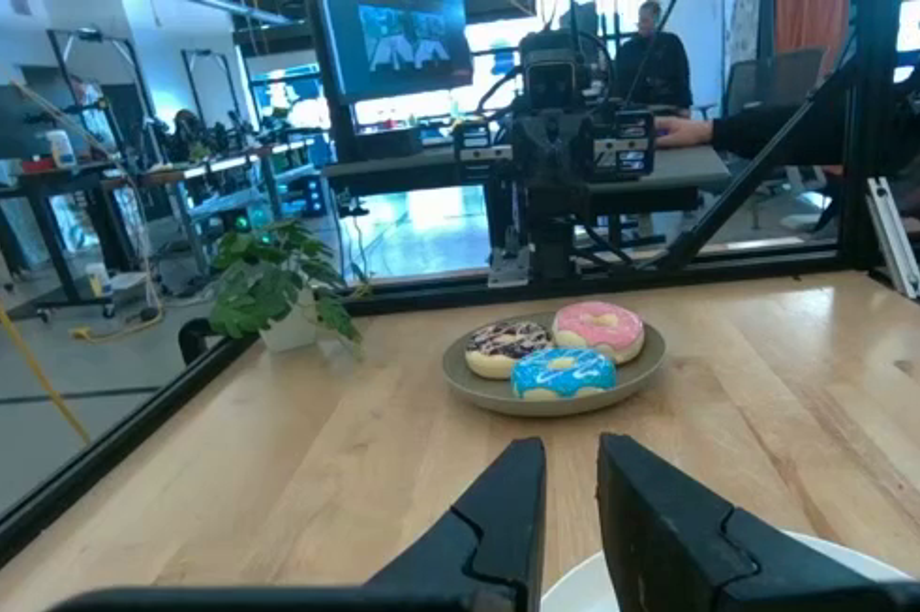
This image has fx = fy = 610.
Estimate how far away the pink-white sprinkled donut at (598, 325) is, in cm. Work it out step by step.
Real size ≈ 8.0 cm
Opposite edges: (556, 315), (643, 344)
Apparent size = √((643 - 556)² + (344 - 315)²) = 92 px
Distance = focal length × real size / apparent size = 610 × 8.0 / 92 = 53.0 cm
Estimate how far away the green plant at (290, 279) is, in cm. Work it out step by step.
Real size ≈ 11.9 cm
Opposite edges: (220, 276), (342, 282)
Apparent size = √((342 - 220)² + (282 - 276)²) = 122 px
Distance = focal length × real size / apparent size = 610 × 11.9 / 122 = 59.5 cm
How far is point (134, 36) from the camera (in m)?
3.59
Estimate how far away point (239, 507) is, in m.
0.39
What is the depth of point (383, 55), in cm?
111.8
